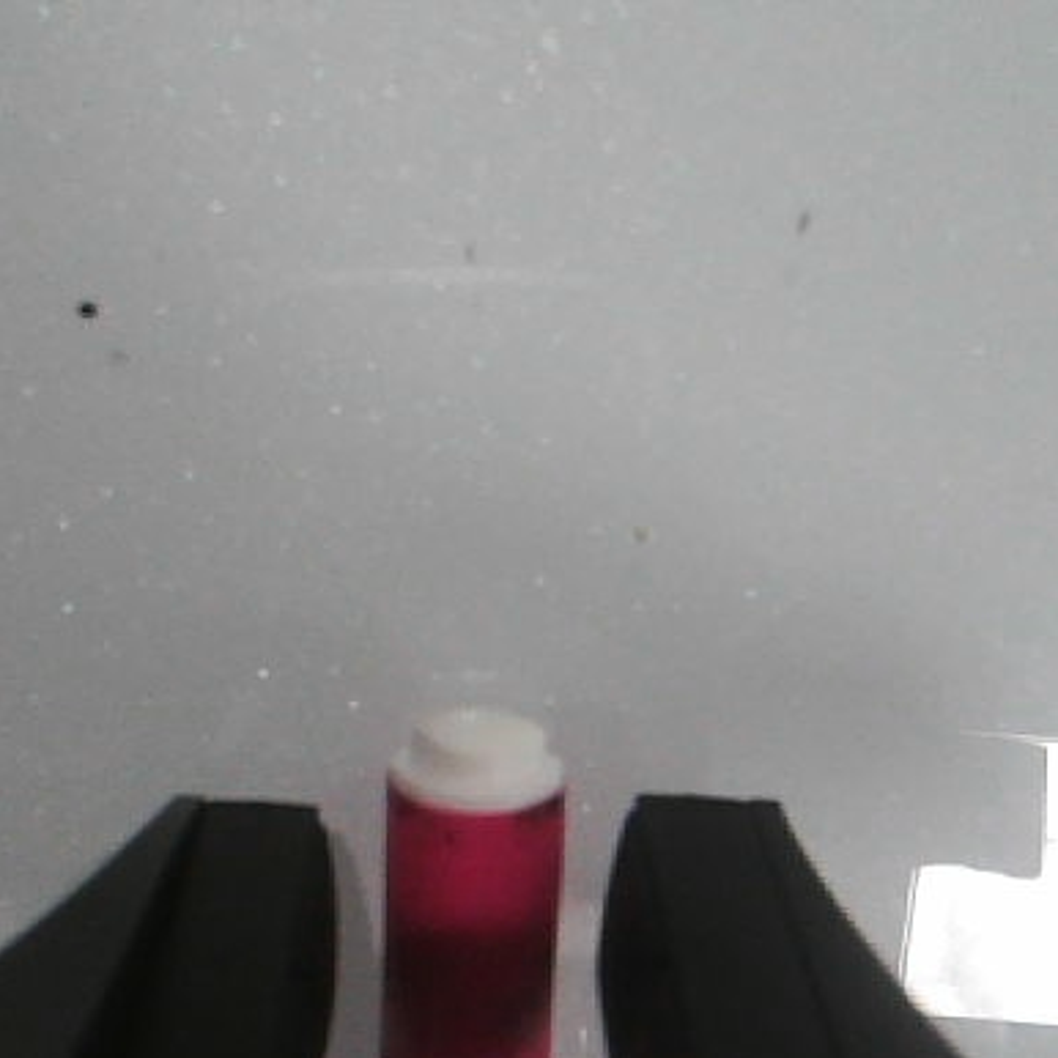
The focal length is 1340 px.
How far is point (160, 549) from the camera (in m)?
0.12
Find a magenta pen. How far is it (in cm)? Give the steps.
Location: (472, 793)
Edge pixels: (385, 1010), (549, 1014)
Size in the image = √((549 - 385)² + (1014 - 1010)²) = 164 px
True size ≈ 1.4 cm
Depth = focal length × true size / size in the image = 1340 × 1.4 / 164 = 11.4 cm
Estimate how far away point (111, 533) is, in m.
0.12
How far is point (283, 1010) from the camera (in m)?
0.09
